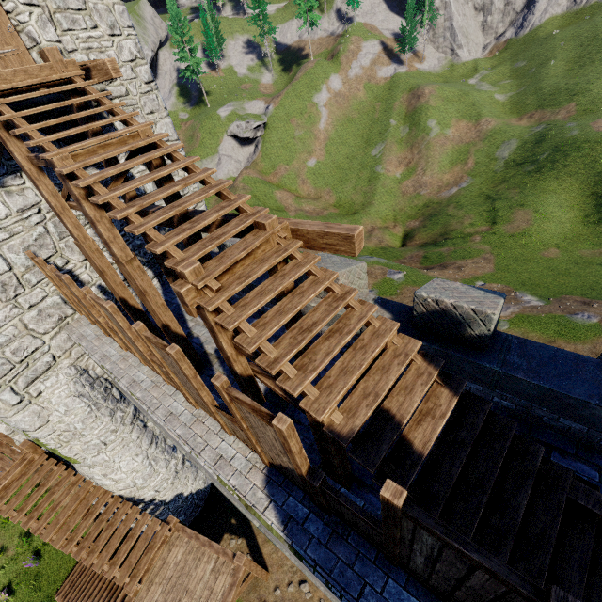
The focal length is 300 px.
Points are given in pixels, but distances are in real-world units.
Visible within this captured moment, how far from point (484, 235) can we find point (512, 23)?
54.8m

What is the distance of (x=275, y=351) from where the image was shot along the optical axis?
382cm

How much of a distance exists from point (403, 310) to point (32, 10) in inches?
445

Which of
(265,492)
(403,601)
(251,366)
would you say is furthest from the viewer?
(251,366)

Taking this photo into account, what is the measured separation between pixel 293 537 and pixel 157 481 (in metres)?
9.64

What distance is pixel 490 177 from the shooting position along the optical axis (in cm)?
4234

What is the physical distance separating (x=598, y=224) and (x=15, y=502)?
48.2 metres

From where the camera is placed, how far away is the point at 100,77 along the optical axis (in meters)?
6.93

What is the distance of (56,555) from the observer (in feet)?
44.5

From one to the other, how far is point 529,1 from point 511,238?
56.9m

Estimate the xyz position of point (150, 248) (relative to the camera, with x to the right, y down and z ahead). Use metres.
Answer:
(-2.03, -0.70, 4.05)

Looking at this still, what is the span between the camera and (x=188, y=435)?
211 inches

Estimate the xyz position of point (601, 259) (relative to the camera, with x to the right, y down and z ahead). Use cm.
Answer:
(2836, -395, 2841)

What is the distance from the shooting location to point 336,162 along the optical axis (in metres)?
53.3

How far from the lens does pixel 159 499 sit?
1164cm

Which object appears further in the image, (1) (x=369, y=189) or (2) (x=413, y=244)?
(1) (x=369, y=189)

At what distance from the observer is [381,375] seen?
3.91m

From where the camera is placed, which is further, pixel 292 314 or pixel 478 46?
pixel 478 46

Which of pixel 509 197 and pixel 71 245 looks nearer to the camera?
pixel 71 245

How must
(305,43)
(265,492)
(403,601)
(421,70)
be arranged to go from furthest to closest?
(305,43), (421,70), (265,492), (403,601)

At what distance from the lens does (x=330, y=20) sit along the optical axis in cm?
6406

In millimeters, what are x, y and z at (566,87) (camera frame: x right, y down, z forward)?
(39396, -31726, 44625)

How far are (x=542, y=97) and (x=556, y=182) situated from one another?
21.2 m
